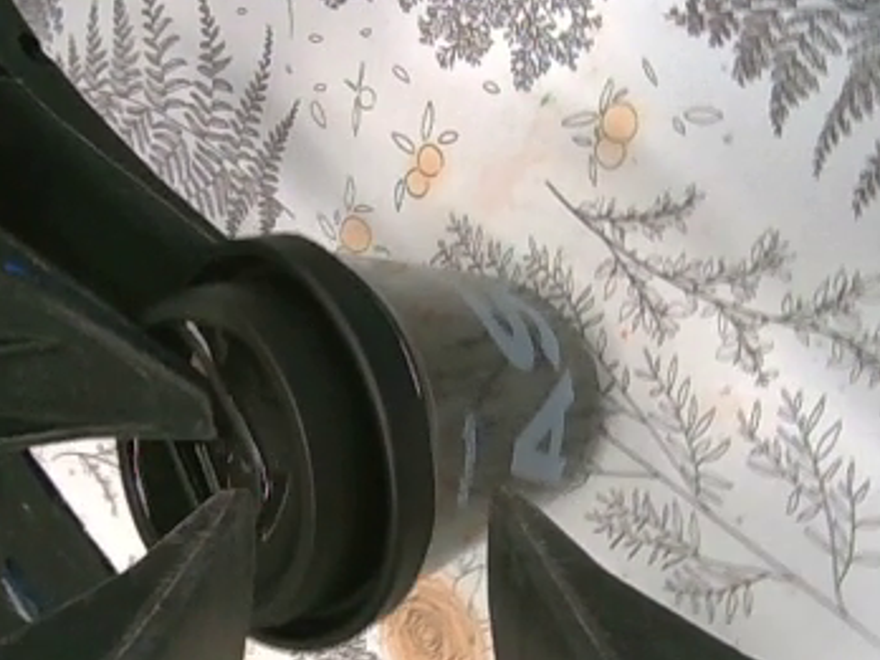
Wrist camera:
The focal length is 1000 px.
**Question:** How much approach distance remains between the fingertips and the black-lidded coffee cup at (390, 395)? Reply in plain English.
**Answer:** About 32 mm along the axis.

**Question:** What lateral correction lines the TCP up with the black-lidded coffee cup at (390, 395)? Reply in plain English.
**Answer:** Just about 4 mm to the right.

